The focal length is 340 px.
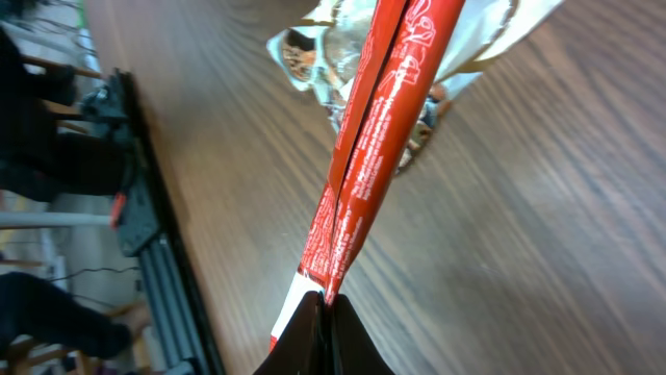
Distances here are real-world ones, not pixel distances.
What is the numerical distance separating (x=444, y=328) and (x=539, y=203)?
3.94 inches

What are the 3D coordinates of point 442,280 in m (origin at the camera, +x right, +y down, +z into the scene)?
(0.076, 0.064, 0.227)

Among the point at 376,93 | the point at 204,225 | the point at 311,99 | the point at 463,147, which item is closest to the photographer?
the point at 376,93

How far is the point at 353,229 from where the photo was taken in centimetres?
8.5

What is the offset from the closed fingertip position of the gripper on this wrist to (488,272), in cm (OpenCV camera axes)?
(10.1, 2.0, 11.9)

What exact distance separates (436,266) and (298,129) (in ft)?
0.54

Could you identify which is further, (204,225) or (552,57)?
(204,225)

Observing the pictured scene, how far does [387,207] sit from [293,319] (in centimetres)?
18.6

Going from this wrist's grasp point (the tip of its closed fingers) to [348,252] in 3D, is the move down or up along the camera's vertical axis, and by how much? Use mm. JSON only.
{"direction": "up", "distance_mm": 18}

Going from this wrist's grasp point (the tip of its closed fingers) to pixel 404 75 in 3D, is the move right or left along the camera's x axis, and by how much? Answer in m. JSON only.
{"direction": "right", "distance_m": 0.017}

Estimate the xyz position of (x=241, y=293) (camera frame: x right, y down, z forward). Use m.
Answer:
(-0.083, 0.101, 0.318)

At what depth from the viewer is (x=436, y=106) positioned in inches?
9.58

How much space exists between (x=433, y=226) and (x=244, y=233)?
0.591 ft

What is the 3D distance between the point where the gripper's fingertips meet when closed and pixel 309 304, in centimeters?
1.5

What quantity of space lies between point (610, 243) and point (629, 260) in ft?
0.04

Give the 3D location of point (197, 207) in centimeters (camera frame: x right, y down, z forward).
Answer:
(-14.4, 2.4, 36.5)

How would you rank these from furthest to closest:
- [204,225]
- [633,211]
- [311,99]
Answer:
[204,225], [311,99], [633,211]

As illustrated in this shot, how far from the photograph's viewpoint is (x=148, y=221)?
0.38m

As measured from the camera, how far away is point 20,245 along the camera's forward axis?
2.86m

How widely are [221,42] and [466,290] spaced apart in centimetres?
34.9

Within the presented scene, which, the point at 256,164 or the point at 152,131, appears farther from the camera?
the point at 152,131

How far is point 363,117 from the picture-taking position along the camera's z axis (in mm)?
83

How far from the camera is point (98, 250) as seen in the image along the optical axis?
7.147 ft

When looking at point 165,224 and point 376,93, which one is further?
point 165,224

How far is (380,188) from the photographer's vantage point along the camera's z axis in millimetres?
83

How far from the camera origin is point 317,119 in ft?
0.97

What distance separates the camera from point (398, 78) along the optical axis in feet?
0.26
